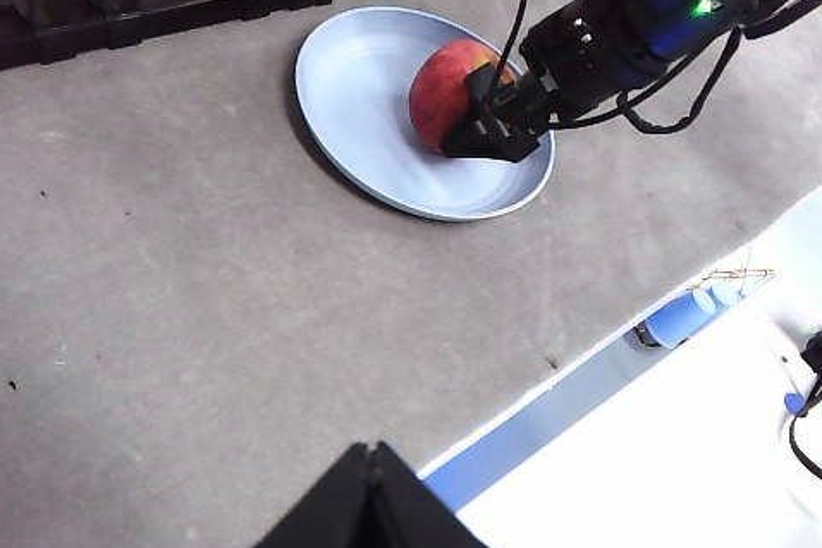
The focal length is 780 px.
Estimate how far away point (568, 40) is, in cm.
44.2
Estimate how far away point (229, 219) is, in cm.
48.1
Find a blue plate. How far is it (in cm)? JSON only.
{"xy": [361, 59], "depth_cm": 58.2}
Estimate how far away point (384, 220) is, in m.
0.518
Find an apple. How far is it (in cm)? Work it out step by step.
Position in the image: (437, 95)
Edge pixels: (417, 133), (473, 40)
Apparent size = √((473 − 417)² + (133 − 40)²) = 109 px
True size ≈ 7.1 cm
Distance from the camera = focal length × true size ÷ apparent size = 780 × 7.1 ÷ 109 = 50.8 cm
